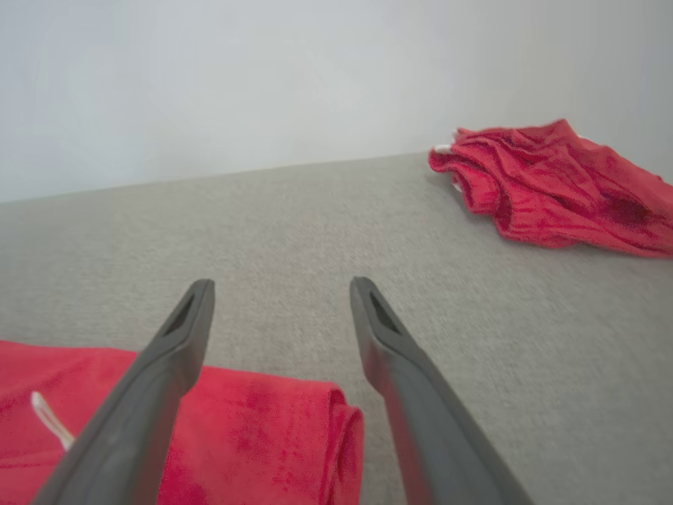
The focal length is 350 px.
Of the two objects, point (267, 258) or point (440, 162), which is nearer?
point (267, 258)

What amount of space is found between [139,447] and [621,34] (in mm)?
689

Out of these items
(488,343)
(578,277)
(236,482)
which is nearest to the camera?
(236,482)

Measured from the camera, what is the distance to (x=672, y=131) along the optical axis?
578 millimetres

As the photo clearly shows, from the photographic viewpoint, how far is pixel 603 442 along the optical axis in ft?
0.506

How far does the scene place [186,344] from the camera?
0.078 meters

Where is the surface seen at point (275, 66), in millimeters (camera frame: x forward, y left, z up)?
(488, 88, 267)

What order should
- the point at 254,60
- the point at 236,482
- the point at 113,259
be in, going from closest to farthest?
the point at 236,482, the point at 113,259, the point at 254,60

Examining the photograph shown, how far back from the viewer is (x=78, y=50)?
0.451 m

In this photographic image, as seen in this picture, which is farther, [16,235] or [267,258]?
[16,235]

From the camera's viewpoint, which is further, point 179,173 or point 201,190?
point 179,173

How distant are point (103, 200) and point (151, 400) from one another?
371 mm

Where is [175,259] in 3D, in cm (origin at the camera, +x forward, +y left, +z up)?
(25.1, 12.2, -0.6)

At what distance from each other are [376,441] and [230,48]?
0.513 m

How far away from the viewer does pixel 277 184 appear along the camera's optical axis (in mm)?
350

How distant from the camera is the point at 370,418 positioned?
161mm

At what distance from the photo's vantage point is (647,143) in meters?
0.589

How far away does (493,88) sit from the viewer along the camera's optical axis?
0.528m

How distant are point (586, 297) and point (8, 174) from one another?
830 millimetres

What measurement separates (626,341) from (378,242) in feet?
0.476

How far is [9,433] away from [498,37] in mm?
632

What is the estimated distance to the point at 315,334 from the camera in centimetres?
19.5

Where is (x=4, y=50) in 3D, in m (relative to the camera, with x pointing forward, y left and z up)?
(0.439, 0.491, 0.303)
